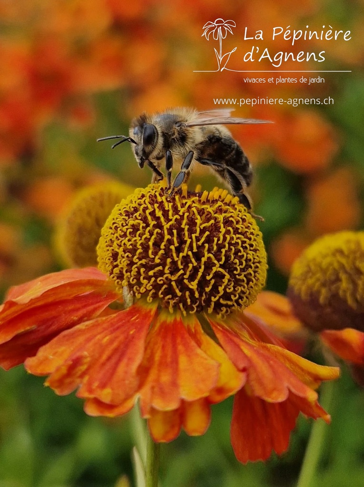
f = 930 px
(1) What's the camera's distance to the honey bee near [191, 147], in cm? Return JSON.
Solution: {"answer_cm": 9.8}
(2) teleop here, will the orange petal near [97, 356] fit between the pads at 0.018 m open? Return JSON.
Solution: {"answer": true}
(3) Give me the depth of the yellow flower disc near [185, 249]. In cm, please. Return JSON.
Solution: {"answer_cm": 8.5}
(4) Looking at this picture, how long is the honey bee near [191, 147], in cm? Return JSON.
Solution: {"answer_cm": 1.6}
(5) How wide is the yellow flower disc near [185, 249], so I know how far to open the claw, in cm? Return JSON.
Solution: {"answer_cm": 1.6}
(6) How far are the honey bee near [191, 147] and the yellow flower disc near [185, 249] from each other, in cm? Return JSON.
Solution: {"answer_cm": 1.7}
